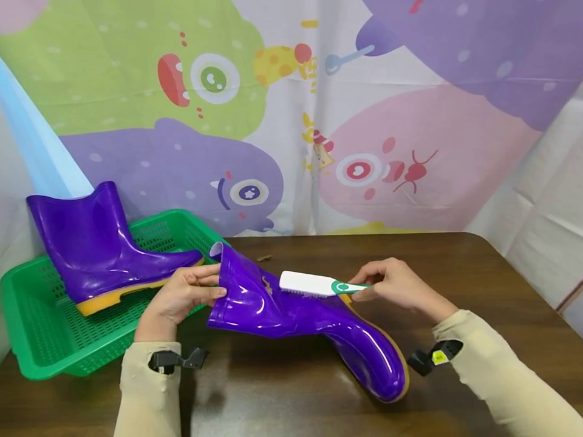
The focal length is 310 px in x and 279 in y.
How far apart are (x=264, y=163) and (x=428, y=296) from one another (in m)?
0.391

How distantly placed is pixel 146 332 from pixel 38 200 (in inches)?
14.86

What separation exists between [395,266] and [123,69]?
1.733ft

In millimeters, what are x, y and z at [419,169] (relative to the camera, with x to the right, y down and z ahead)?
(259, -110, 638)

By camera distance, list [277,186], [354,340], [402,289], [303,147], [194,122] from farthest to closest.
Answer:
[277,186] → [303,147] → [194,122] → [354,340] → [402,289]

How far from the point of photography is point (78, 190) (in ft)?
2.019

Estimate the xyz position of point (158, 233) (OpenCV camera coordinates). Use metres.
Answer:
(-0.299, 0.038, 0.669)

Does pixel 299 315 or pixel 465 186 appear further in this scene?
pixel 465 186

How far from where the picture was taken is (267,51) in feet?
1.538

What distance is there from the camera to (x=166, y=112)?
52.8 cm

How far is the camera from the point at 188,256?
2.009 feet

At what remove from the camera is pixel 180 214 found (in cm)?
65.4

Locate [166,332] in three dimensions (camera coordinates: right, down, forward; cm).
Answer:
(-17.3, 17.4, 41.1)

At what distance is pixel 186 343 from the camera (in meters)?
0.524

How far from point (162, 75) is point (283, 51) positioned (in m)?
0.200

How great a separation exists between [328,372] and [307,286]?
0.536ft

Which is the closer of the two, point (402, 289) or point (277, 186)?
point (402, 289)

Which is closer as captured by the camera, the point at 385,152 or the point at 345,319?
the point at 345,319

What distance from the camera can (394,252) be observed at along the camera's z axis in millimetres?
794

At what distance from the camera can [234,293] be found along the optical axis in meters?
0.433

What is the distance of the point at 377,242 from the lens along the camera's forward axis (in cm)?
81.6

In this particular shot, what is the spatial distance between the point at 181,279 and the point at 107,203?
0.307m

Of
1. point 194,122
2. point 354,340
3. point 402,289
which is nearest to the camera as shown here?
point 402,289
